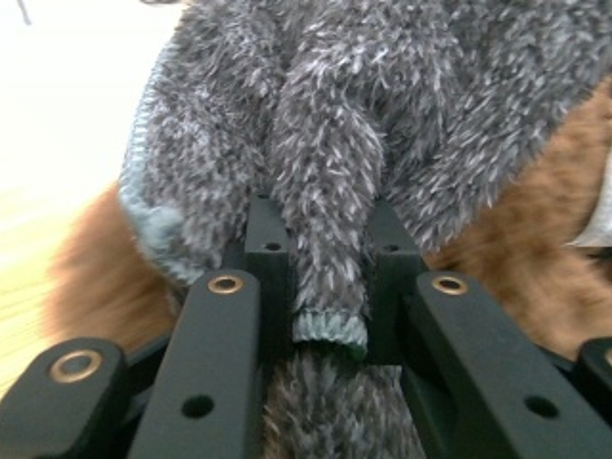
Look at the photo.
Roughly how far is the spot at (54, 123) from the spot at (375, 186) in the actual scene?
A) 62.5 cm
B) 29.2 cm
Answer: B) 29.2 cm
i need the depth for the spot at (60, 121)
A) 30.1 cm
B) 57.3 cm
Answer: A) 30.1 cm
I need to know which of the spot at (217, 165) and the spot at (100, 333) is farther from the camera.
A) the spot at (100, 333)
B) the spot at (217, 165)
Answer: A) the spot at (100, 333)
